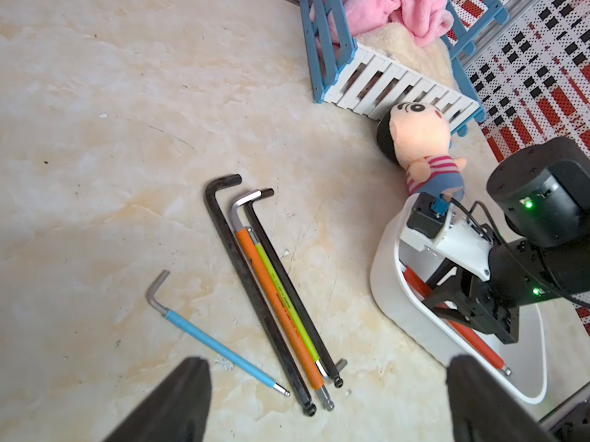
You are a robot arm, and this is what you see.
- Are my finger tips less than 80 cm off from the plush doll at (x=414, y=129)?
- Yes
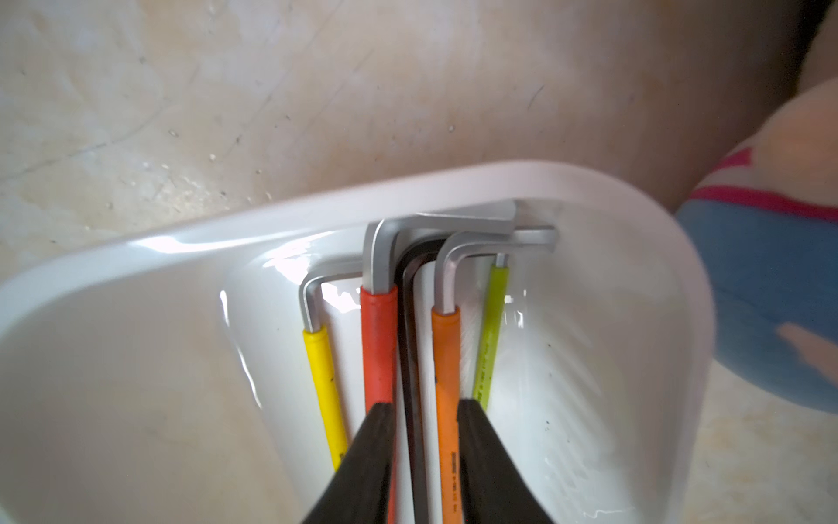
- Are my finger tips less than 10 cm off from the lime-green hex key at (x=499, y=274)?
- Yes
